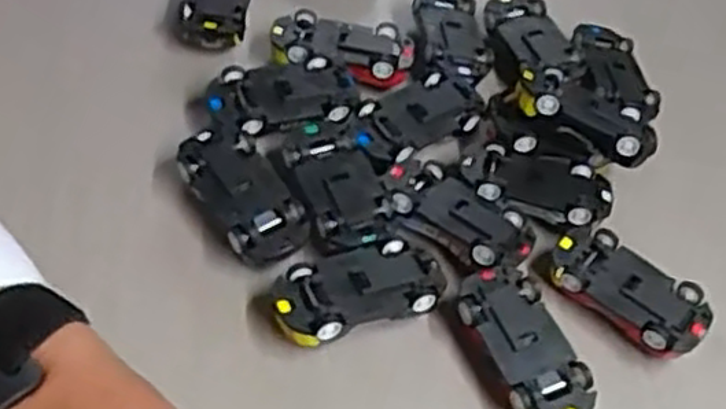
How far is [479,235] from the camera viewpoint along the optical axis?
36.6 cm

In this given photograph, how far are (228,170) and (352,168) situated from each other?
0.050 meters

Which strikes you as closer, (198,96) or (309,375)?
(309,375)

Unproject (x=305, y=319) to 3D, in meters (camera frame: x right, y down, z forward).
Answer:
(-0.020, 0.041, 0.331)

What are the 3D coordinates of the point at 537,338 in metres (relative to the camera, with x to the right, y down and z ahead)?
(0.064, 0.049, 0.342)

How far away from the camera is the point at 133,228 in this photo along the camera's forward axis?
37.0 centimetres

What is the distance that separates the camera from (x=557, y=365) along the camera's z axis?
0.337m

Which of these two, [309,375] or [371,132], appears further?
[371,132]

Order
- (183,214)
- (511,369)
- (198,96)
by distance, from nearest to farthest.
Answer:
(511,369) → (183,214) → (198,96)

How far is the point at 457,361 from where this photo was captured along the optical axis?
0.351 metres

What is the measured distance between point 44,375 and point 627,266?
22.9cm

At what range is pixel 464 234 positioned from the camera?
14.49 inches

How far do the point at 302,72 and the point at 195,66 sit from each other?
5.2cm

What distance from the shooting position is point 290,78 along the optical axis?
15.88 inches

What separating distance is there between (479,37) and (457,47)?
0.017 m

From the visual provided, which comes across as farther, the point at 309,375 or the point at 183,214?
the point at 183,214

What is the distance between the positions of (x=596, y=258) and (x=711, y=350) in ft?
0.199

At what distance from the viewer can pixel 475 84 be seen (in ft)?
1.411

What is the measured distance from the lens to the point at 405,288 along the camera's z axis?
34.4 centimetres

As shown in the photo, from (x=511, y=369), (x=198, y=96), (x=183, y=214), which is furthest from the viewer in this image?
(x=198, y=96)

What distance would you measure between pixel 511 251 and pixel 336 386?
0.284 feet

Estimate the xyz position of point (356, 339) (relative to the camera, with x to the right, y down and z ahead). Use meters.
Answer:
(-0.003, 0.050, 0.348)

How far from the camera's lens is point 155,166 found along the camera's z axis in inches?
15.09
